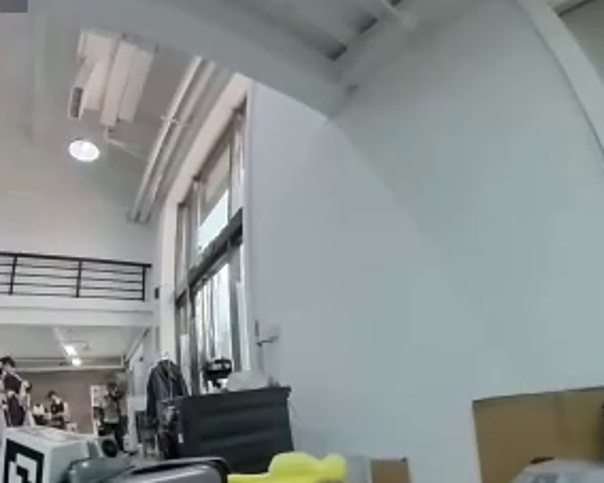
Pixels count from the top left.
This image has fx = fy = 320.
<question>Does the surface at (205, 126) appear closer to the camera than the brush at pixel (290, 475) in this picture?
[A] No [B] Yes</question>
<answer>[A]</answer>
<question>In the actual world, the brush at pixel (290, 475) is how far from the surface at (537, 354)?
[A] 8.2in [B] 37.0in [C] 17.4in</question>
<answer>[B]</answer>
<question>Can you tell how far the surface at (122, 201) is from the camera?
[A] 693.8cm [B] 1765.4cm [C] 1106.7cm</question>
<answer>[A]</answer>
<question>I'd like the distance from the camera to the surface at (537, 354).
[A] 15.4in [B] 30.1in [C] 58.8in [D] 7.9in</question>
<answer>[B]</answer>
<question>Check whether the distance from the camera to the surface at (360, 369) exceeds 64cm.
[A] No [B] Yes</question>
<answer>[B]</answer>
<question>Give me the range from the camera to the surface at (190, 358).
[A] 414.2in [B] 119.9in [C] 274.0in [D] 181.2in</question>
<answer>[D]</answer>
